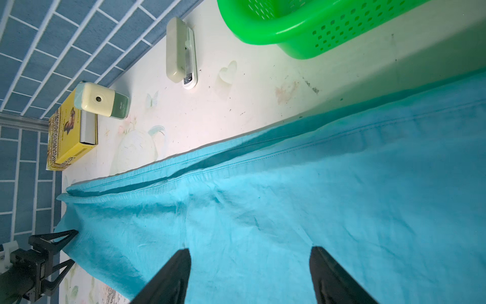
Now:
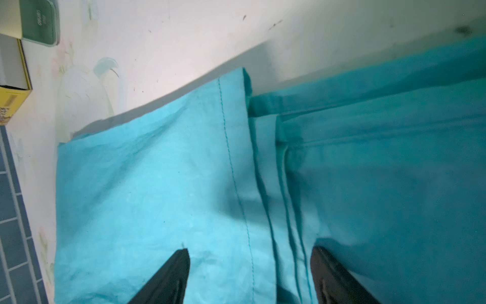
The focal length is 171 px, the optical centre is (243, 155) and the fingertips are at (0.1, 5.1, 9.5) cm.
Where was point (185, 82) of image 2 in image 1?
[204, 137]
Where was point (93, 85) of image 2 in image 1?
[146, 140]
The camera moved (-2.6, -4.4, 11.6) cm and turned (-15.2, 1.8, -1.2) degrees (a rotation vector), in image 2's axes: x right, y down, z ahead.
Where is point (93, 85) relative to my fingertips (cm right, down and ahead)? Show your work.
Same point in image 1: (146, 140)
Lens distortion: small
Without the rotation = (146, 140) rotated by (15.2, -1.8, 1.2) degrees = (133, 89)
Disparity in x = 133 - 93 = 40 px
Pixels from centre = 133 - 243 = -110 px
Depth = (focal length * move right - pixels from centre * move ahead) / disparity = (171 * (-2.6) - (-110) * 11.6) / 40 = (-444.6 - (-1276)) / 40 = 831.4 / 40 = 20.8 cm
Right of the camera ≈ -18.4 cm
Down from the camera ≈ -8.1 cm
From the fingertips = (right, down, depth) - fingertips = (-18.4, -8.1, 20.8) - (0.1, 5.1, 9.5) = (-18.5, -13.2, 11.3) cm
Between the fingers? no
